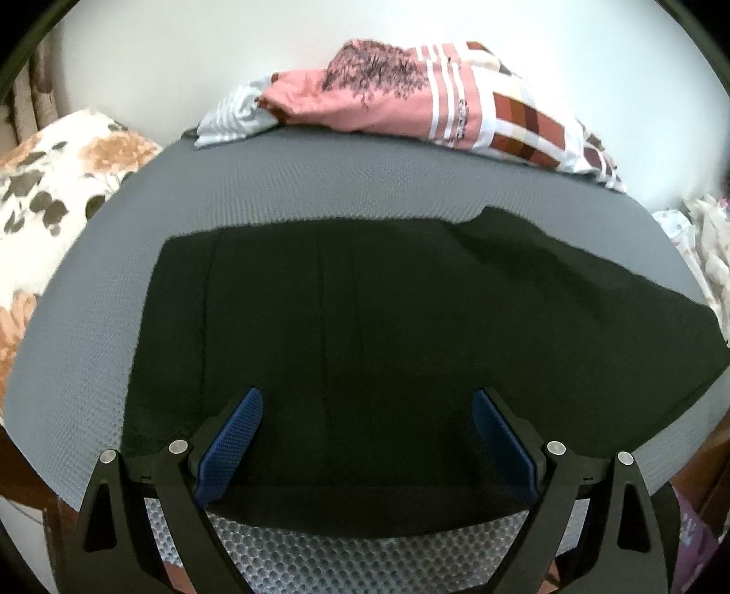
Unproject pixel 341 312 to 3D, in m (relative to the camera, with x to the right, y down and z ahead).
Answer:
(-0.013, 0.002, 0.147)

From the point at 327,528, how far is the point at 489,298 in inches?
6.06

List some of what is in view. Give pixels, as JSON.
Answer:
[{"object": "white wall", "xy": [182, 50]}]

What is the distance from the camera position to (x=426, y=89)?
304mm

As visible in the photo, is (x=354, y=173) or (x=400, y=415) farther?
(x=354, y=173)

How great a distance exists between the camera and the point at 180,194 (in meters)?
0.265

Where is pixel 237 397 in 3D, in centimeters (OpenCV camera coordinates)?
(-5.0, 3.5, 9.9)

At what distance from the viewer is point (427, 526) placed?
0.094 meters

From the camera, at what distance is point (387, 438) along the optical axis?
116 millimetres

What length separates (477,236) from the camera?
0.629 feet

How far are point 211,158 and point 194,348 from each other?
34.5 centimetres

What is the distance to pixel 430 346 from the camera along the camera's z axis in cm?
14.3

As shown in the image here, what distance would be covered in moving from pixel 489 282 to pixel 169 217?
0.312 m

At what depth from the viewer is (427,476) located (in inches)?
4.22

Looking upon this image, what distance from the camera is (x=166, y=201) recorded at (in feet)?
0.845

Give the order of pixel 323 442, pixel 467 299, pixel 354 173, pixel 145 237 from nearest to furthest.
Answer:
1. pixel 323 442
2. pixel 467 299
3. pixel 145 237
4. pixel 354 173

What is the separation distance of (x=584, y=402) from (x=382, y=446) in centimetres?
12.3

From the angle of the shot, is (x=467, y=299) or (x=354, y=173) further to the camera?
(x=354, y=173)
